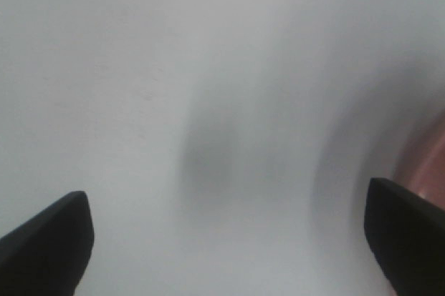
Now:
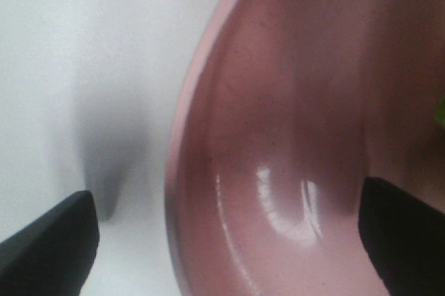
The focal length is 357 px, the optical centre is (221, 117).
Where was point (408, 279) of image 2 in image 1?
on the gripper
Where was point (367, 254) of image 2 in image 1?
on the gripper
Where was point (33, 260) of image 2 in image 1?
on the gripper
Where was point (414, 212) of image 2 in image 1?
on the gripper
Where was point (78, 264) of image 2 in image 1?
on the gripper
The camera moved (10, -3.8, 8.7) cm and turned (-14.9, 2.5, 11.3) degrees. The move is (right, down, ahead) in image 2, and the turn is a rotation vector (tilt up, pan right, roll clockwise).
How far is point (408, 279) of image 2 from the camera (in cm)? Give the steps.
Same point in image 1: it moves with the camera, so can't triangulate
Depth by eye ≈ 8.9 cm
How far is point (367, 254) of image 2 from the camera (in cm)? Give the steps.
Same point in image 1: it moves with the camera, so can't triangulate
Depth by eye ≈ 10.9 cm
